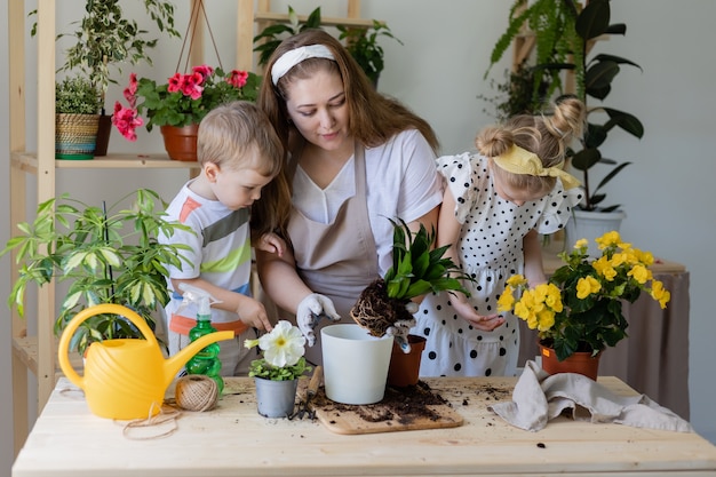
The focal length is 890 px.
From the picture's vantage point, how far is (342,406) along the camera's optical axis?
156 centimetres

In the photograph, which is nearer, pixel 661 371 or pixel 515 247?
pixel 515 247

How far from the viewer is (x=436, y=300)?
6.97 feet

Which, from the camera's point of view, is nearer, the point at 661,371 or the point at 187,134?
the point at 187,134

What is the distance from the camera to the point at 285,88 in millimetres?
1969

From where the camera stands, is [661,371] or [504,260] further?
[661,371]

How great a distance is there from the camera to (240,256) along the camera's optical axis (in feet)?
6.55

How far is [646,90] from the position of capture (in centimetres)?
351

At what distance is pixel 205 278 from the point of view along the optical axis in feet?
6.45

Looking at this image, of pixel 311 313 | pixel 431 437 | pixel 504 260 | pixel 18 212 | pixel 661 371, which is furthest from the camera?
pixel 661 371

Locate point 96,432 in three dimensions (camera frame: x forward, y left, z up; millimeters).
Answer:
(1416, 414, -308)

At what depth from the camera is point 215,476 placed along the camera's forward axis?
4.29 ft

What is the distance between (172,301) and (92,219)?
464mm

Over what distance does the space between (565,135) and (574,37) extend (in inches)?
49.5

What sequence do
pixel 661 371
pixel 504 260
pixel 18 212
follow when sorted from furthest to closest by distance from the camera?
pixel 661 371, pixel 18 212, pixel 504 260

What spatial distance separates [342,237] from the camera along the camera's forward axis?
207 cm

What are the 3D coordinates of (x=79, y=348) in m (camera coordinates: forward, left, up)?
(1.51, 0.47, -0.19)

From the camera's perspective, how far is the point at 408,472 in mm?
1351

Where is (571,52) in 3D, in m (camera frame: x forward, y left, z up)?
(3.07, -0.73, 0.64)

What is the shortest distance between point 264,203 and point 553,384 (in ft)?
2.60

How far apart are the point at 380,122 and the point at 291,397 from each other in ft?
2.50

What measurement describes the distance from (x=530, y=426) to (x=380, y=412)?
26cm

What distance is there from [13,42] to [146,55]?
1.32ft
